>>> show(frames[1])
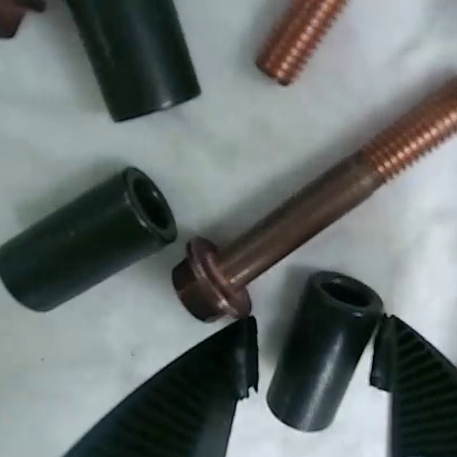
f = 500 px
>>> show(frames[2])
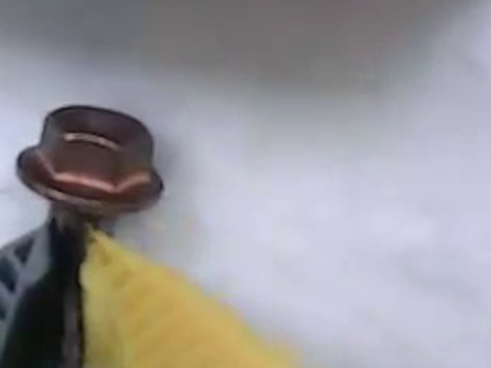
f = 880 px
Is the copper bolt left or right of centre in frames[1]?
right
